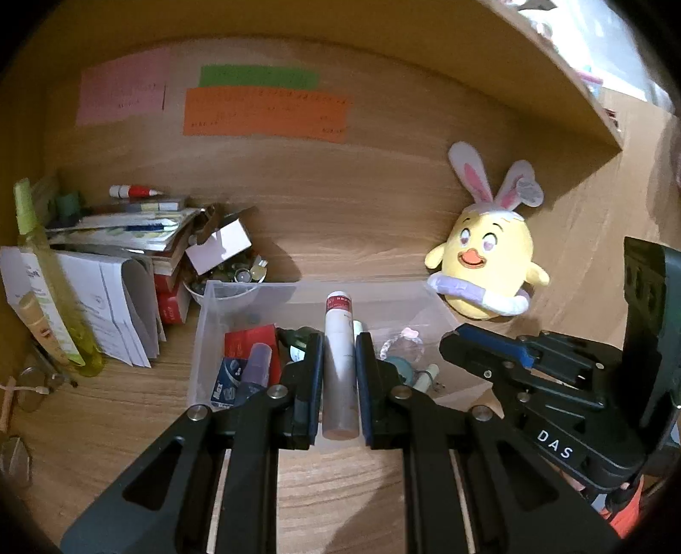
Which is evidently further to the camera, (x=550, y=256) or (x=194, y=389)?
(x=550, y=256)

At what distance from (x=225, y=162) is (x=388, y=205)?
24.1 centimetres

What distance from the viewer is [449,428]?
0.218ft

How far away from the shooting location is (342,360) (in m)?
0.11

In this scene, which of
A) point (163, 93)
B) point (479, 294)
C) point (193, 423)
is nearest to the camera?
point (193, 423)

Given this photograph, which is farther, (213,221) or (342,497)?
(213,221)

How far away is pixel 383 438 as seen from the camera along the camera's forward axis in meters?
0.07

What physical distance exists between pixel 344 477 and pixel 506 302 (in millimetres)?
294

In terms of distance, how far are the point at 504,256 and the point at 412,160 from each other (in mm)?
192

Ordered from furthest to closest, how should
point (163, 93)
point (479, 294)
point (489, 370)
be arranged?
point (479, 294) → point (163, 93) → point (489, 370)

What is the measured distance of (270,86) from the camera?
24.4 cm

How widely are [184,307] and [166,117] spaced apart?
0.778 feet

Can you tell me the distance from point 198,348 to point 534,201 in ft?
1.58

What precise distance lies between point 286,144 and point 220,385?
0.915ft

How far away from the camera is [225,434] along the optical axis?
0.07m

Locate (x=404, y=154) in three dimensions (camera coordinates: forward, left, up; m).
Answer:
(0.342, -0.093, 0.176)

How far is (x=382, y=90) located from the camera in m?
0.28

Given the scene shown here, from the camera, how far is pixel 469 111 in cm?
31.6

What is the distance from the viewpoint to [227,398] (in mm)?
186

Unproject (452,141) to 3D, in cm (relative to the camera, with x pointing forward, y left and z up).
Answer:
(34.4, -17.4, 21.1)

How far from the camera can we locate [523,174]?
33.6 cm

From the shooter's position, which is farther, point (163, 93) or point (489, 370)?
point (163, 93)

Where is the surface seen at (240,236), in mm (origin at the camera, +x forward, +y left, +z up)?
(274, 110, 44)
